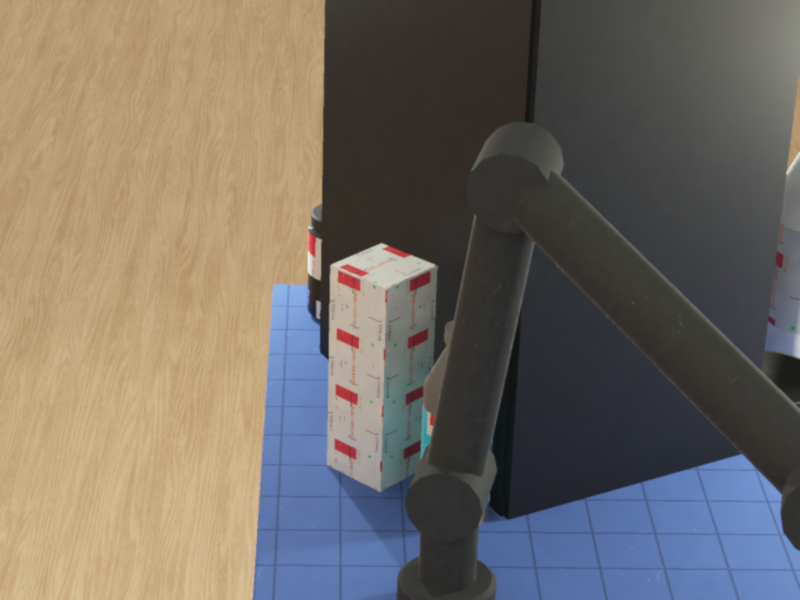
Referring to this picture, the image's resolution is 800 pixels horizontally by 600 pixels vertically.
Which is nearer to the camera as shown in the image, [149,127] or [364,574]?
[364,574]

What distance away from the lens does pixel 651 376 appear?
1.76 metres

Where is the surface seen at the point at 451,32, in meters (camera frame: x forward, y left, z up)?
(1.659, -0.043, 0.224)

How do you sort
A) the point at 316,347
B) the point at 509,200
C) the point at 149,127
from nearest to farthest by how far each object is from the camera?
the point at 509,200, the point at 316,347, the point at 149,127

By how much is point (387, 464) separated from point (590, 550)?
0.654 feet

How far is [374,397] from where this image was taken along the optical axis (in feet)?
5.71

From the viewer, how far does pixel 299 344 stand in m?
2.03

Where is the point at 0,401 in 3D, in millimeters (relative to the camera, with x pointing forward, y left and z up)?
(3204, 645, -164)

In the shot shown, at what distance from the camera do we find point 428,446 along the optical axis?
1.58m

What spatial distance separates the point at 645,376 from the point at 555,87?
311 mm

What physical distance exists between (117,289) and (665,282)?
2.35 meters

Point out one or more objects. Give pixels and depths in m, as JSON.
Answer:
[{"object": "box", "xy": [379, 363], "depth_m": 1.722}]

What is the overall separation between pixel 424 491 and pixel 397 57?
425 mm

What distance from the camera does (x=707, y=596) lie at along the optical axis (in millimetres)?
1644

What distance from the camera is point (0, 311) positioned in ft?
11.47

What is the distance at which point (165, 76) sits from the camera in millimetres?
4620

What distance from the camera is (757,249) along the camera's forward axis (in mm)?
1759

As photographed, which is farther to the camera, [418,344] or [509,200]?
[418,344]
